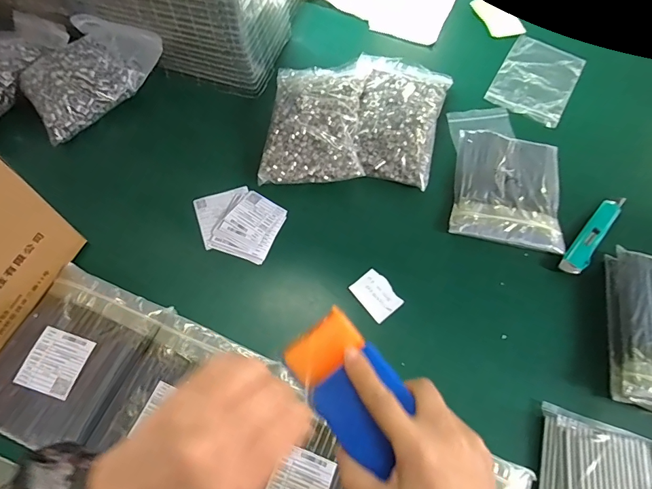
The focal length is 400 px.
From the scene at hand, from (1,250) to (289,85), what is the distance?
428mm

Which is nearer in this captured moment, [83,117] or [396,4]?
[83,117]

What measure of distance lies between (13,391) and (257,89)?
0.524 metres

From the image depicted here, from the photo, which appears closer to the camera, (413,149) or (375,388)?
(375,388)

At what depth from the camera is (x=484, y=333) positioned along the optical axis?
511 mm

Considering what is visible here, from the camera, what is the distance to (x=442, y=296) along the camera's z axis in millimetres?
546

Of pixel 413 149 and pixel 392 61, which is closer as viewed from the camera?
pixel 413 149

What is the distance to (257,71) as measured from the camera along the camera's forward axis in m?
0.635

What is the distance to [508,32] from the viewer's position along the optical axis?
745 millimetres

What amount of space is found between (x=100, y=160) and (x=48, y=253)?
0.719ft

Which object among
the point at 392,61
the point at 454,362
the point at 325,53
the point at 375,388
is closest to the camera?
the point at 375,388

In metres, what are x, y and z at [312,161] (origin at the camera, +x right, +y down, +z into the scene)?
(-0.019, -0.116, 0.563)

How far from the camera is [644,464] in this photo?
16.53 inches

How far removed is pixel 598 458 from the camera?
0.420 meters

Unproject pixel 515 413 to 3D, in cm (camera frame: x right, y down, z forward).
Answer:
(21.8, 19.5, 46.0)

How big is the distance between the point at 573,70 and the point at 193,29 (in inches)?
25.38

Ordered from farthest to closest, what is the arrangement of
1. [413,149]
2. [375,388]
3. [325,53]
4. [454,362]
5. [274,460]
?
[325,53] > [413,149] > [454,362] > [375,388] > [274,460]

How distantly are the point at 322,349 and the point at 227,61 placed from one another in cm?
51.1

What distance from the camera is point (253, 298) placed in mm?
604

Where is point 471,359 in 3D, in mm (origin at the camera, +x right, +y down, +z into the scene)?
(182, 145, 503)

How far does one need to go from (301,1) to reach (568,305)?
2.308 ft

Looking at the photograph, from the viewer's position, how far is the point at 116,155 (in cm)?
64.1

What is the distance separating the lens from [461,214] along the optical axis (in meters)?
0.558
